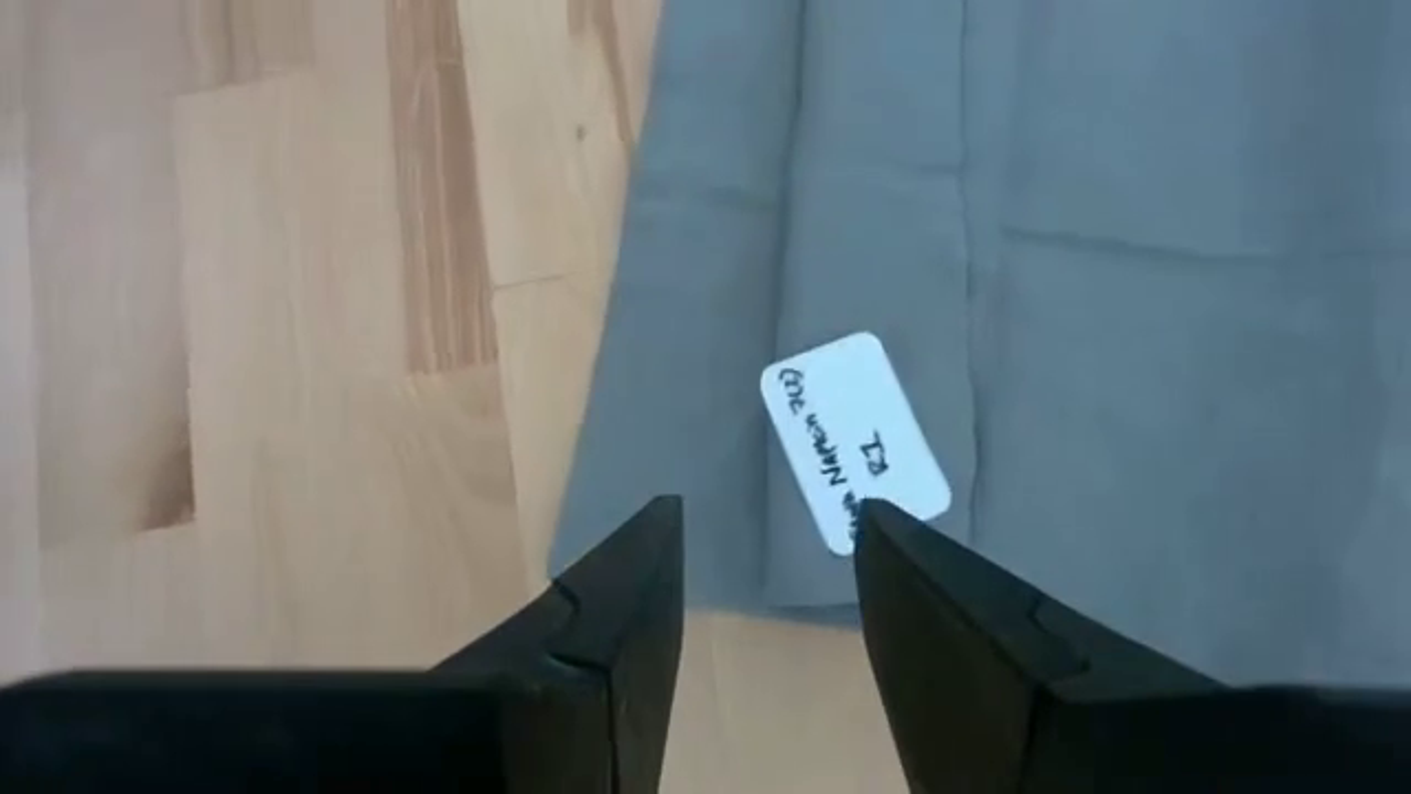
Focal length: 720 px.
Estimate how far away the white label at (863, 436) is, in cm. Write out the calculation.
True span ≈ 3.7 cm
Edges: (790, 470), (914, 413)
Apparent span = √((914 - 790)² + (470 - 413)²) = 136 px
Distance from the camera = focal length × true span / apparent span = 720 × 3.7 / 136 = 19.6 cm
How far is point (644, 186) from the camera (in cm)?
20.8
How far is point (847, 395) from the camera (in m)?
0.195
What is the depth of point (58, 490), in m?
0.208
